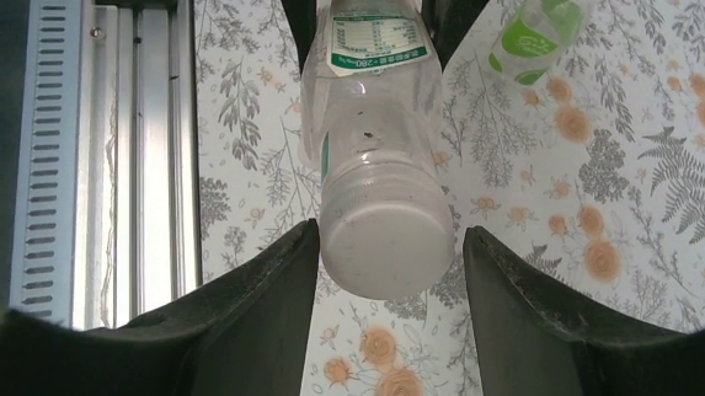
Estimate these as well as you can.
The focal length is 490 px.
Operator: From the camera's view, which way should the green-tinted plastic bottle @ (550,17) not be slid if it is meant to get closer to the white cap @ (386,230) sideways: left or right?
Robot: right
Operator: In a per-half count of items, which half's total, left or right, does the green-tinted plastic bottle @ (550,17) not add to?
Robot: left
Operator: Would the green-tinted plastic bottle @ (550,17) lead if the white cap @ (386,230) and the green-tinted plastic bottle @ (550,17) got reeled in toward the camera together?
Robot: no
